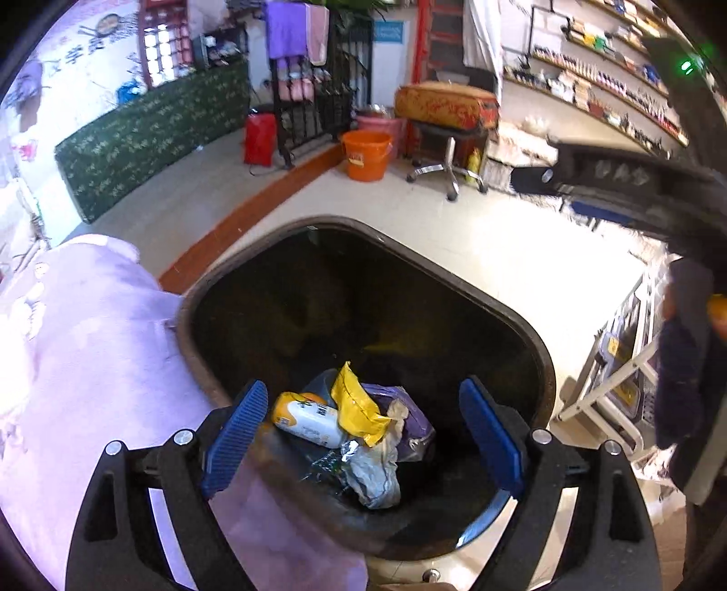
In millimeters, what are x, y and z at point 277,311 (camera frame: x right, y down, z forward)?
(-99, 6, 305)

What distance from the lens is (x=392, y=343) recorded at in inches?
13.33

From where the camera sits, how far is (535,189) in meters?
0.121

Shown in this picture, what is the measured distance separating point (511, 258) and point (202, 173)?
1.858 m

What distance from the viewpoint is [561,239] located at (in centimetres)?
126.5

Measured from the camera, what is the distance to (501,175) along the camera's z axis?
1456 millimetres

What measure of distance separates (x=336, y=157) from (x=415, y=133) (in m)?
0.573

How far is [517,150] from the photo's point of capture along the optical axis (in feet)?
4.169

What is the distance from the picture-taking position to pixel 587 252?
1213 mm

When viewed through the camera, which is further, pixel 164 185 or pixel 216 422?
pixel 164 185

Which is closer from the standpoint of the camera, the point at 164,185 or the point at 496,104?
the point at 496,104

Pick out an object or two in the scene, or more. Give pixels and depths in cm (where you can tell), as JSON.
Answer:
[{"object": "dark trash bin", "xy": [485, 326], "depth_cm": 22.0}, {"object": "crumpled silver wrapper", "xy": [375, 478], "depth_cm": 31.3}, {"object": "purple flowered cloth", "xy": [82, 364]}, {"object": "purple bag", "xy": [411, 418], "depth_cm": 35.9}, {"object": "yellow wrapper", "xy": [357, 409], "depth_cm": 35.4}]

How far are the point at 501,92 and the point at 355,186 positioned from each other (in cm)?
109.0

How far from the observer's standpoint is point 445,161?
4.750 ft

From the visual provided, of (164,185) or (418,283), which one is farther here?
(164,185)

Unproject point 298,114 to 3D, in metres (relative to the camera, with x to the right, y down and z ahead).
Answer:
(-0.385, -1.104, 1.299)

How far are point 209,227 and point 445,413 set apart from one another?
46.26 inches

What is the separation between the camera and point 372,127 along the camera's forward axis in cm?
150.4
